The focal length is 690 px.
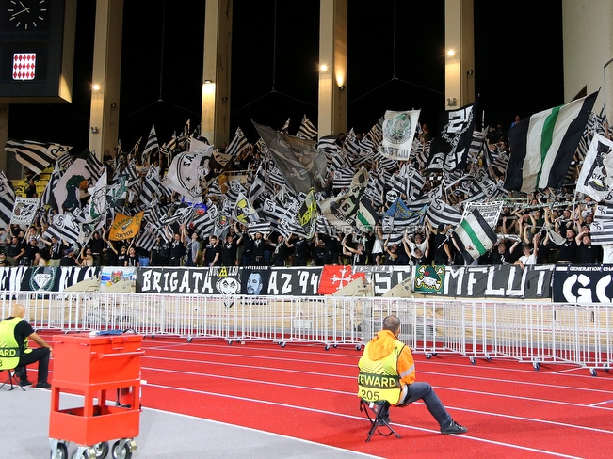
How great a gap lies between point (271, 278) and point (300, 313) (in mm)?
2864

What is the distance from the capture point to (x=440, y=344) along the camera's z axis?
14.4 meters

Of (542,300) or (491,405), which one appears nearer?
(491,405)

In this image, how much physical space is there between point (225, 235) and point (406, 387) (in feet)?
50.3

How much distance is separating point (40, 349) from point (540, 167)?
36.8ft

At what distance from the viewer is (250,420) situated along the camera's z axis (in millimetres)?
7802

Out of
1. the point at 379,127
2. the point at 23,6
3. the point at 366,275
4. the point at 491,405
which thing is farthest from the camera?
the point at 23,6

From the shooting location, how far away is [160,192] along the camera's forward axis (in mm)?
24684

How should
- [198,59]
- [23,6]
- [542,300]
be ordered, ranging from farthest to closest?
[198,59], [23,6], [542,300]

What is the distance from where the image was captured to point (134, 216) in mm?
24811

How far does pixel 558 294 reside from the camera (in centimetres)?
1383

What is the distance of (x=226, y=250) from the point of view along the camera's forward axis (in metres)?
20.8

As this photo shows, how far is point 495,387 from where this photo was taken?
388 inches

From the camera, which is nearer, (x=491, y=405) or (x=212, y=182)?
(x=491, y=405)

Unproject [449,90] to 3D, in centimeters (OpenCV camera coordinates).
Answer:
(524, -510, 2511)

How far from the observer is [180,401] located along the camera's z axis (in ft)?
30.3

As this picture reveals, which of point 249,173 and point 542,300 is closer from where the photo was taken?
point 542,300

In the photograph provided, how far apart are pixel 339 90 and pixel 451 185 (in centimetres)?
1091

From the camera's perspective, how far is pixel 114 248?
2452cm

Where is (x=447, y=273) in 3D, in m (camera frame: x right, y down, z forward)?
(3.26, 1.01, 15.81)

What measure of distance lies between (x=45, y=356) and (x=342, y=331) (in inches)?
256

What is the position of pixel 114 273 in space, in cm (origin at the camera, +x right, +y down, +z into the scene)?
(-562, 129, 2100)

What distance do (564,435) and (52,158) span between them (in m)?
25.7
